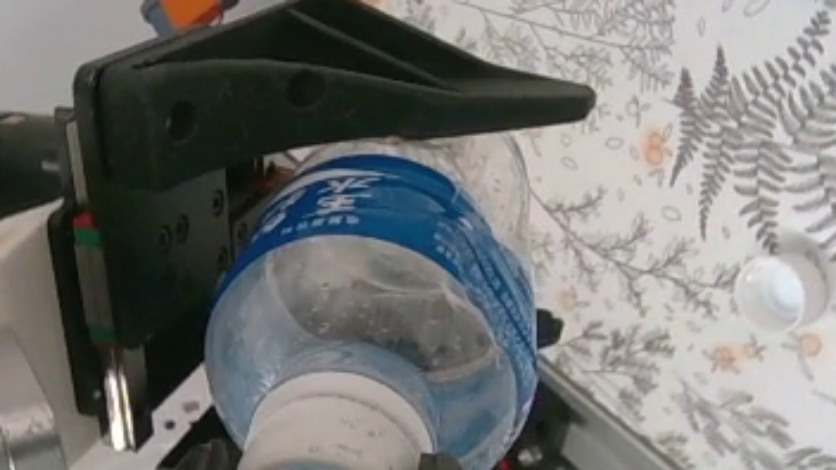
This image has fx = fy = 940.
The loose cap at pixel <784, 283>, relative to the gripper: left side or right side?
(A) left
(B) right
B
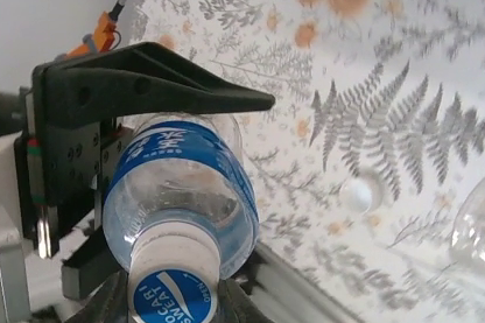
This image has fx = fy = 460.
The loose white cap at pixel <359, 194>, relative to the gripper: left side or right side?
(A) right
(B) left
A
